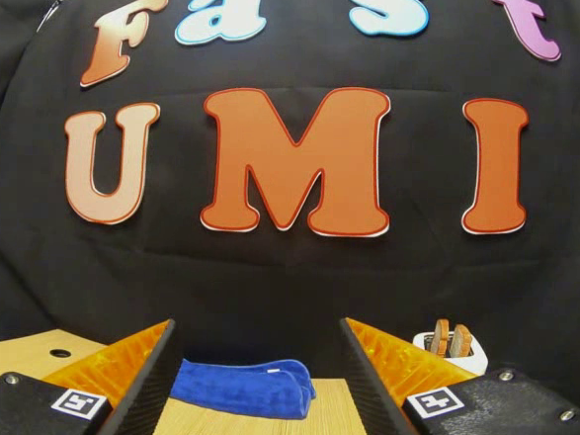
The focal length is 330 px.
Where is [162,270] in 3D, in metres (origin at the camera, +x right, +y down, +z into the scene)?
(-0.282, 0.140, 0.664)

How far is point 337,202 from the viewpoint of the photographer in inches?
24.30

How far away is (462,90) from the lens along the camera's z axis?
595mm

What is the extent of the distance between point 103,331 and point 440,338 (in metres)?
0.785

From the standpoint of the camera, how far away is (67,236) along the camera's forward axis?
67.6cm

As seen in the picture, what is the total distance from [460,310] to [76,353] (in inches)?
36.24

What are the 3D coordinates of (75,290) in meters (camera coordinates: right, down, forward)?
(-0.554, 0.235, 0.681)

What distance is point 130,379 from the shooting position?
0.094m

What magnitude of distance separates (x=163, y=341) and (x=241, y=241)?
1.697 ft

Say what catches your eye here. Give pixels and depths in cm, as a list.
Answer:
- white toaster [449, 347]: 47.9 cm
- folded blue cloth [245, 389]: 60.7 cm

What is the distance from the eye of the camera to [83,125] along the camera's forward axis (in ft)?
2.219

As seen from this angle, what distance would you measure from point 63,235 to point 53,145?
290 millimetres

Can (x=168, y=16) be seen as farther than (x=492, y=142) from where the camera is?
Yes

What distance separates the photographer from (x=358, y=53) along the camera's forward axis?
63.8 centimetres

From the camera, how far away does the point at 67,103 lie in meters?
0.700

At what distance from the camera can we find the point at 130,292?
0.675m
